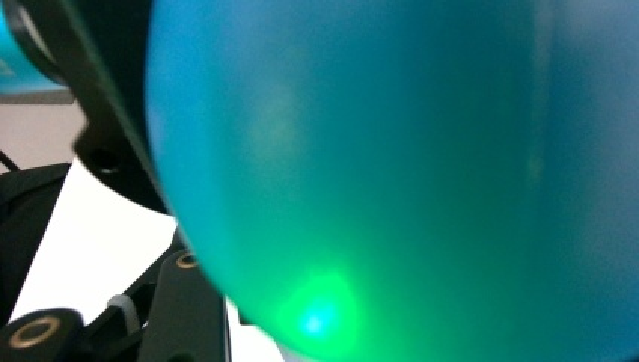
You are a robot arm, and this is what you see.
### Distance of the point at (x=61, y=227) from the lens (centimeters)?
22.3

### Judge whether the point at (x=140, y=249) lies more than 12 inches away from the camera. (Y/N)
N

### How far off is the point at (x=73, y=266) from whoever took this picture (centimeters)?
20.8

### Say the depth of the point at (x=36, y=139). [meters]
1.296

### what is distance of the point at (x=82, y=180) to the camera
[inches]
9.6

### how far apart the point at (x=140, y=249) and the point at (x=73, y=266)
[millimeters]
42

